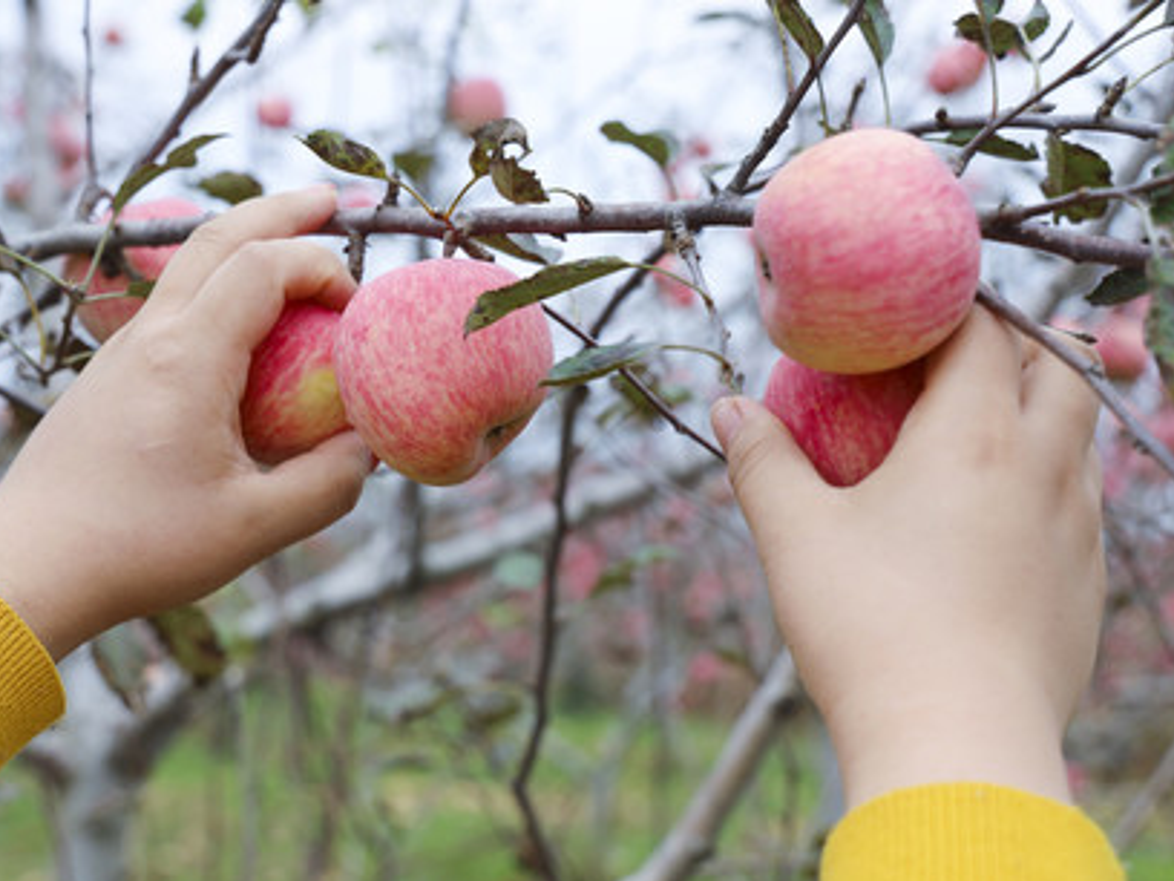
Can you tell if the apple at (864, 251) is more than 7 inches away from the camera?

yep

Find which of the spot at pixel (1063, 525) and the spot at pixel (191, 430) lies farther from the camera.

spot at pixel (191, 430)

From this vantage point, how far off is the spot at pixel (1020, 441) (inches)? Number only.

17

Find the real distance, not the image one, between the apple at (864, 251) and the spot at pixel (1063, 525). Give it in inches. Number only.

4

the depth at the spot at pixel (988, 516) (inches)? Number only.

17

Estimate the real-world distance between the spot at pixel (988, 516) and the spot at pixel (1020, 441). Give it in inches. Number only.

1

